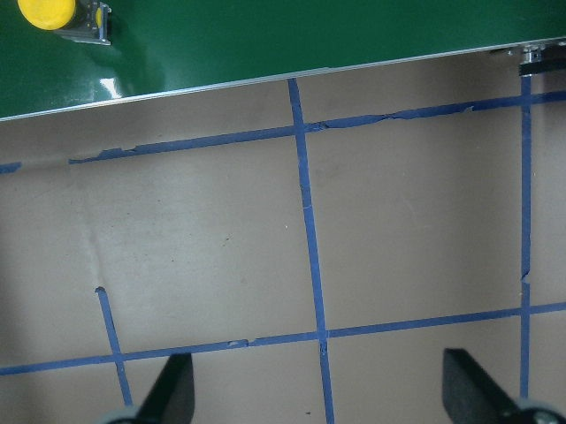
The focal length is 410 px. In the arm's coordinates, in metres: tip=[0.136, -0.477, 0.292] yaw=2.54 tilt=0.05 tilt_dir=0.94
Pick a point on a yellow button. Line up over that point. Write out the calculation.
Yellow button: pixel (44, 13)
Going straight down, the gripper lands at: (298, 225)
Offset right in the image ≈ -0.183 m
Offset up in the image ≈ 0.183 m
Image right, in the arm's axes = (cos(yaw), sin(yaw)) = (cos(2.54), sin(2.54)) = (-0.824, 0.566)
Image up, in the arm's axes = (-sin(yaw), cos(yaw)) = (-0.566, -0.824)
Move = offset right × image right + offset up × image up = -0.183 × (-0.824, 0.566) + 0.183 × (-0.566, -0.824) = (0.047, -0.254) m
Goal = tip + move = (0.136, -0.477) + (0.047, -0.254) = (0.183, -0.731) m
Length of the move = √(0.047² + (-0.254)²) = 0.258 m
Lined up before the move (within 0.02 m)? 0.258 ≥ 0.02, so no
